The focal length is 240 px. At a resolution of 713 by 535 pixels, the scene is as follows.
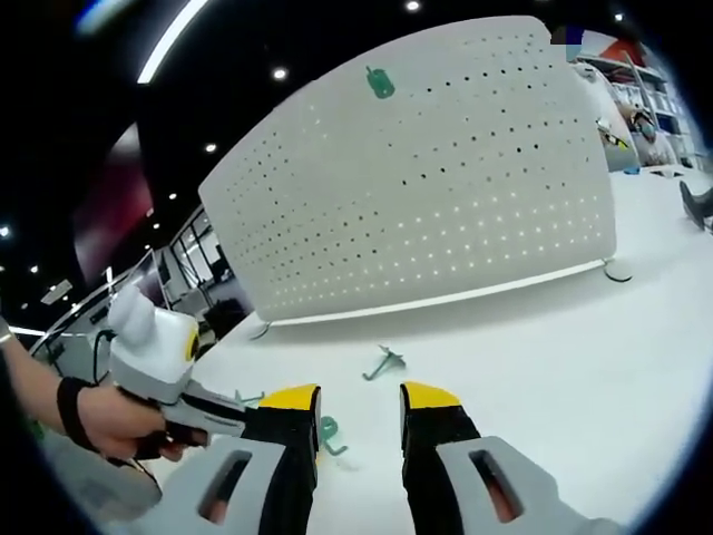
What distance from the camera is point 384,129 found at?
0.253 m

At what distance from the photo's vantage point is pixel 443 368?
21.7 centimetres

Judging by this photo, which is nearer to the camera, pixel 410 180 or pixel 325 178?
pixel 410 180

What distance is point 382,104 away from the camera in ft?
0.777

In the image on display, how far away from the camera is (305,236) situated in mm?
370

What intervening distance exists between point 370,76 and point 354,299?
34.0 centimetres

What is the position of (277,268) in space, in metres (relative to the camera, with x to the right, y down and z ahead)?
(-0.154, -0.014, 0.426)

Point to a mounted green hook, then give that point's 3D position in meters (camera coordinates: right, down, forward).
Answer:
[379, 80], at (0.025, -0.246, 0.222)

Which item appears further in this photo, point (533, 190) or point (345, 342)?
point (345, 342)

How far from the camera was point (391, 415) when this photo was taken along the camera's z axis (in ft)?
0.618

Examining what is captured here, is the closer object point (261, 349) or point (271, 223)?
point (271, 223)

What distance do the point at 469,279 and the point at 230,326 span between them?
265.1cm

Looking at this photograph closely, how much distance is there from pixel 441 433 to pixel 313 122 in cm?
35.6

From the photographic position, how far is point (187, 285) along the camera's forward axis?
4.802m

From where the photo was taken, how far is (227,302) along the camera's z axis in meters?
2.366

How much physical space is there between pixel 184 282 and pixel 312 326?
6.164m

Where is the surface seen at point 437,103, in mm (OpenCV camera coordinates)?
(92, -205, 214)

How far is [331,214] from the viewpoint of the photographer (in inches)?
13.19
